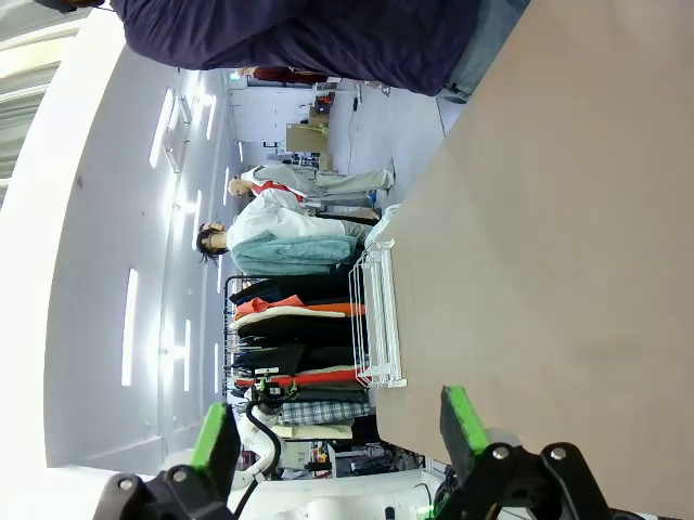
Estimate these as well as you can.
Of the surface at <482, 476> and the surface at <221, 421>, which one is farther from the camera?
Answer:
the surface at <221, 421>
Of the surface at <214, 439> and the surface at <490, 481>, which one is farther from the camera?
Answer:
the surface at <214, 439>
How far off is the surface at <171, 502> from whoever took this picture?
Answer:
81 millimetres
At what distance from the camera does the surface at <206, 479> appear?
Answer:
91 millimetres
